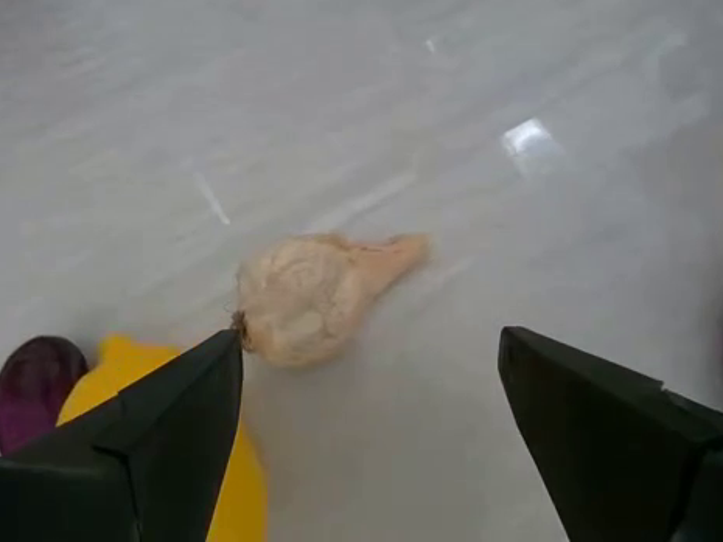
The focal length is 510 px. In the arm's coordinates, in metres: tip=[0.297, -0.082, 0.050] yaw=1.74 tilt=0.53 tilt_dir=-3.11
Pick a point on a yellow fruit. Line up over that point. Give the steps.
Yellow fruit: at (237, 493)
Spot straight below the gripper: (336, 356)
Gap right in the picture ≈ -0.031 m
Gap up in the picture ≈ -0.036 m
Picture right, in the arm's axes = (cos(yaw), sin(yaw)) = (cos(1.74), sin(1.74)) = (-0.168, 0.986)
Picture up, in the arm's axes = (-sin(yaw), cos(yaw)) = (-0.986, -0.168)
Move = gap right × picture right + gap up × picture up = -0.031 × (-0.168, 0.986) + (-0.036) × (-0.986, -0.168) = (0.041, -0.025) m
Target = tip + move = (0.297, -0.082) + (0.041, -0.025) = (0.338, -0.107) m
Distance to move = √(0.041² + (-0.025)²) = 0.048 m
Lined up to begin with (within 0.02 m)? 0.048 ≥ 0.02, so no
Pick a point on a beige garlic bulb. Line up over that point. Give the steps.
Beige garlic bulb: at (314, 295)
Spot straight below the gripper: (336, 356)
Gap right in the picture ≈ -0.009 m
Gap up in the picture ≈ 0.017 m
Picture right, in the arm's axes = (cos(yaw), sin(yaw)) = (cos(1.74), sin(1.74)) = (-0.168, 0.986)
Picture up, in the arm's axes = (-sin(yaw), cos(yaw)) = (-0.986, -0.168)
Move = gap right × picture right + gap up × picture up = -0.009 × (-0.168, 0.986) + 0.017 × (-0.986, -0.168) = (-0.015, -0.012) m
Target = tip + move = (0.297, -0.082) + (-0.015, -0.012) = (0.282, -0.094) m
Distance to move = √((-0.015)² + (-0.012)²) = 0.019 m
Lined up to begin with (within 0.02 m)? 0.019 < 0.02, so yes
